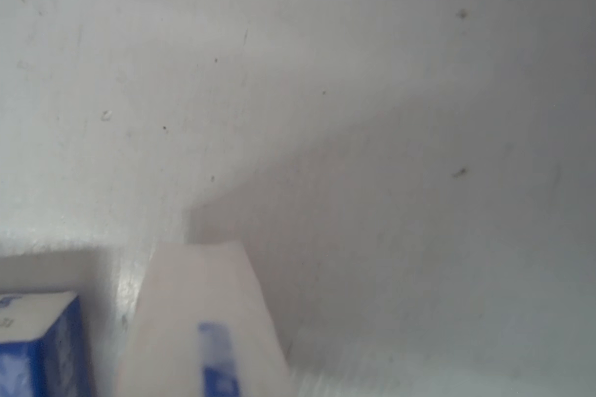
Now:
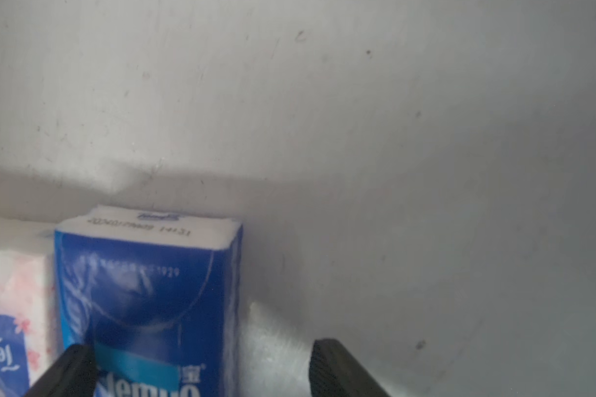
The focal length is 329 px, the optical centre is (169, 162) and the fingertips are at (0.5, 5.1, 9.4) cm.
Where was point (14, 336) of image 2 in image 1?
out of view
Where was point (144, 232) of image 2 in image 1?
out of view
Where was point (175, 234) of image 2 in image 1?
out of view
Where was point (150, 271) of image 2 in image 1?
out of view
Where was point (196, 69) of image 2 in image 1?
[14, 150]
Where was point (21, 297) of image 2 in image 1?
out of view
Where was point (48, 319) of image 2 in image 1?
out of view
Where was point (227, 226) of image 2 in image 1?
[56, 305]
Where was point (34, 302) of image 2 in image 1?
out of view
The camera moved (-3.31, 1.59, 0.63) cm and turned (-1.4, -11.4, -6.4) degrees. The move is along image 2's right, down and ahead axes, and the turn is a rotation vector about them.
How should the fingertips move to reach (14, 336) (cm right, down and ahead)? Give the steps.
Same point in image 1: out of view, so can't triangulate
Estimated depth ~ 10.2 cm
Right of the camera ~ -4.8 cm
Down from the camera ~ 5.1 cm
From the fingertips = (right, down, depth) - fingertips = (-4.8, 5.1, 10.2) - (0.5, 5.1, 9.4) = (-5.3, 0.0, 0.8) cm
If I closed now, would that point be between the fingertips? no
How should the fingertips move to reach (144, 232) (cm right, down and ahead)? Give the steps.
Same point in image 1: out of view, so can't triangulate
Estimated depth ~ 9.0 cm
Right of the camera = (x - centre x) * depth / focal length = (144 - 169) * 9.0 / 329 = -0.7 cm
Down from the camera = (y - centre y) * depth / focal length = (232 - 162) * 9.0 / 329 = 1.9 cm
From the fingertips = (right, down, depth) - fingertips = (-0.7, 1.9, 9.0) - (0.5, 5.1, 9.4) = (-1.2, -3.2, -0.4) cm
If I closed now, would that point be between the fingertips? no
